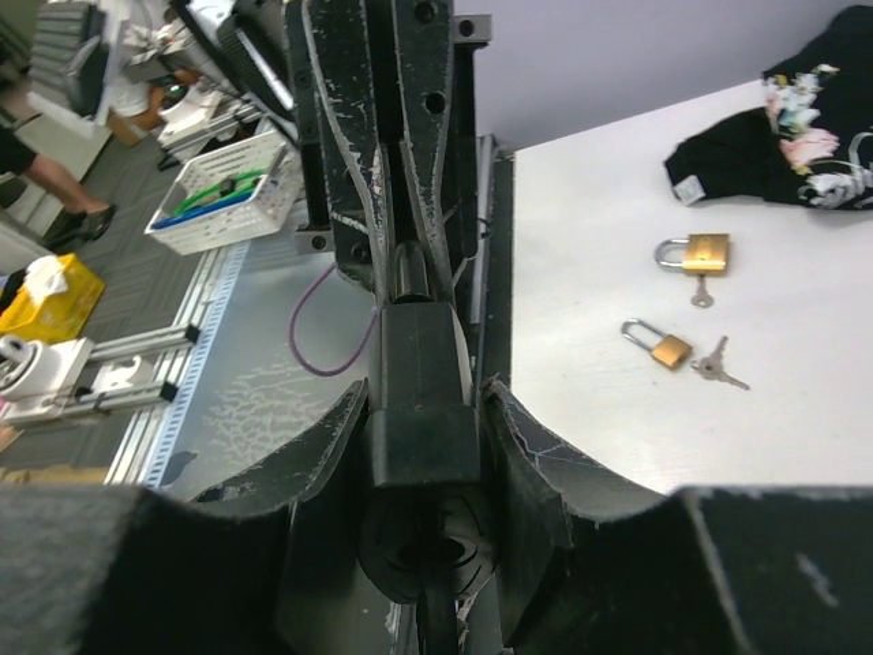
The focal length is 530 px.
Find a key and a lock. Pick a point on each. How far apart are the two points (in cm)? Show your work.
Key: at (701, 299), depth ~ 54.5 cm
Lock: at (671, 351), depth ~ 51.5 cm
Gap across the image ~ 6.8 cm
Depth gap = 54.5 - 51.5 = 3.0 cm
Total distance = sqrt(gap across the image**2 + depth gap**2) = sqrt(6.8**2 + 3.0**2) = 7.4 cm
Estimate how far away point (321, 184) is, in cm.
21.1
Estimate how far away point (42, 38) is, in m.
0.768
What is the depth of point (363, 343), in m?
0.720
